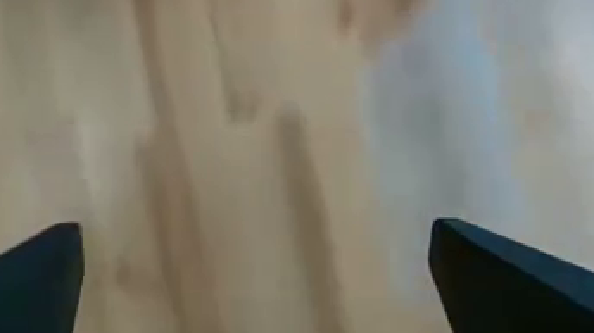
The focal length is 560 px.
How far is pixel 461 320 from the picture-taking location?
103 millimetres

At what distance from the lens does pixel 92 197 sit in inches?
11.80

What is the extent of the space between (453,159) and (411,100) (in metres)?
0.045

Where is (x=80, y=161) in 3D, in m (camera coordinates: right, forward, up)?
(-0.121, 0.299, 0.003)

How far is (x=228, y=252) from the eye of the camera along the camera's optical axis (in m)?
0.320

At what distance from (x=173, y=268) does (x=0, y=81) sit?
0.464 feet

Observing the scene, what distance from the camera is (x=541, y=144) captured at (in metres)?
0.384

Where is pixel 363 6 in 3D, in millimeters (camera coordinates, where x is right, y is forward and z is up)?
(39, 353, 99)

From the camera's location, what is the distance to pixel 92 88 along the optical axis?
0.303 meters

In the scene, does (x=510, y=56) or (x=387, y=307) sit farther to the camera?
(x=510, y=56)

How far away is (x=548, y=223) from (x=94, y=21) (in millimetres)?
308

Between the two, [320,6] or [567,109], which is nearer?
[320,6]

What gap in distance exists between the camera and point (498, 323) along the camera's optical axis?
0.093 meters

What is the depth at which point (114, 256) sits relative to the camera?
0.990ft

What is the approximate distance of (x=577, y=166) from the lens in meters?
0.391

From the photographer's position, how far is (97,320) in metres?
0.297

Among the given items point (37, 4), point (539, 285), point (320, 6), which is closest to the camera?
point (539, 285)

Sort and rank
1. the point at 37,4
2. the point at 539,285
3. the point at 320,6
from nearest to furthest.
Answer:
the point at 539,285 < the point at 37,4 < the point at 320,6

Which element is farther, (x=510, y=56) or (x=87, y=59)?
(x=510, y=56)

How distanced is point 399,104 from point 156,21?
156mm

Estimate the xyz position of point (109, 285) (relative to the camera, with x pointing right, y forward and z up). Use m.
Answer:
(-0.104, 0.300, -0.066)

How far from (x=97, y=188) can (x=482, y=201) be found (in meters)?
0.236

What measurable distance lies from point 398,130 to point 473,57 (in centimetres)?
7.1
